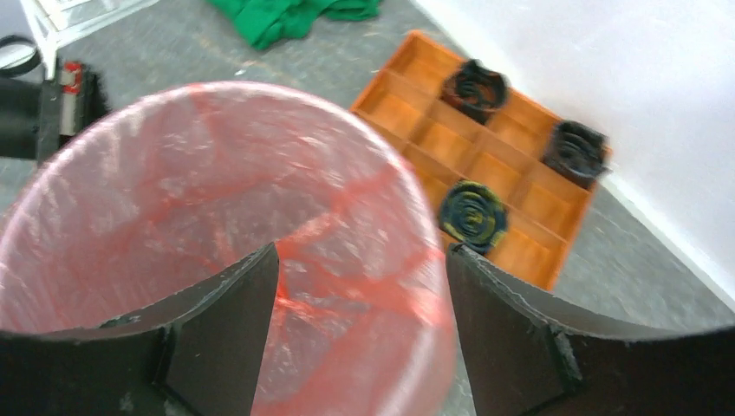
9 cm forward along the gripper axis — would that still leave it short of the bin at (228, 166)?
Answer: yes
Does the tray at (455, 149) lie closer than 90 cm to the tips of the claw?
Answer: yes
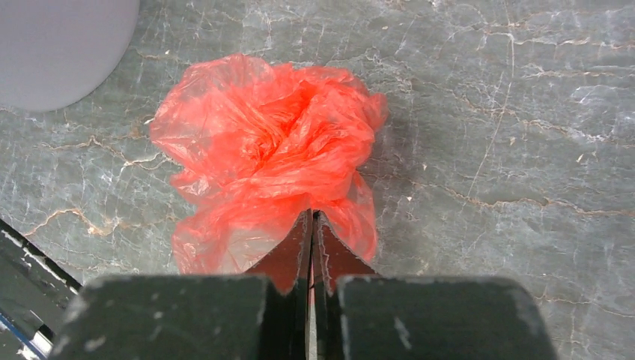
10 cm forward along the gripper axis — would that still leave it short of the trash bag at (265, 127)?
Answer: no
